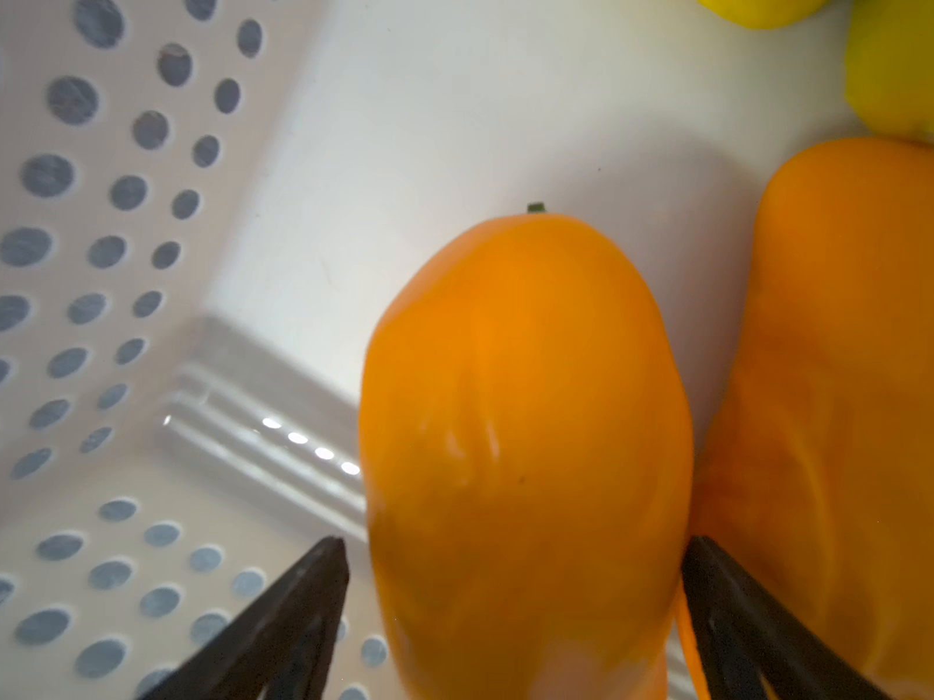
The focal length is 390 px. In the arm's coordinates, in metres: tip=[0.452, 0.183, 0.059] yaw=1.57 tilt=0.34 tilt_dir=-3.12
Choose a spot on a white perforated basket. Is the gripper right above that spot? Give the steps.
White perforated basket: pixel (69, 242)
Spot straight below the gripper: (511, 565)
Offset right in the image ≈ -0.095 m
Offset up in the image ≈ 0.071 m
Image right, in the arm's axes = (cos(yaw), sin(yaw)) = (cos(1.57), sin(1.57)) = (0.001, 1.000)
Image up, in the arm's axes = (-sin(yaw), cos(yaw)) = (-1.000, 0.001)
Move = offset right * image right + offset up * image up = -0.095 * (0.001, 1.000) + 0.071 * (-1.000, 0.001) = (-0.071, -0.095) m
Target = tip + move = (0.452, 0.183) + (-0.071, -0.095) = (0.381, 0.088) m
Distance to move = sqrt((-0.071)^2 + (-0.095)^2) = 0.119 m
Lined up (within 0.02 m)? 0.119 >= 0.02, so no
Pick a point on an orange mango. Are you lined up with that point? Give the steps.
Orange mango: pixel (523, 394)
Spot straight below the gripper: (511, 565)
Offset right in the image ≈ 0.002 m
Offset up in the image ≈ 0.045 m
Image right, in the arm's axes = (cos(yaw), sin(yaw)) = (cos(1.57), sin(1.57)) = (0.001, 1.000)
Image up, in the arm's axes = (-sin(yaw), cos(yaw)) = (-1.000, 0.001)
Move = offset right * image right + offset up * image up = 0.002 * (0.001, 1.000) + 0.045 * (-1.000, 0.001) = (-0.045, 0.002) m
Target = tip + move = (0.452, 0.183) + (-0.045, 0.002) = (0.407, 0.185) m
Distance to move = sqrt((-0.045)^2 + 0.002^2) = 0.045 m
Lined up (within 0.02 m)? 0.045 >= 0.02, so no
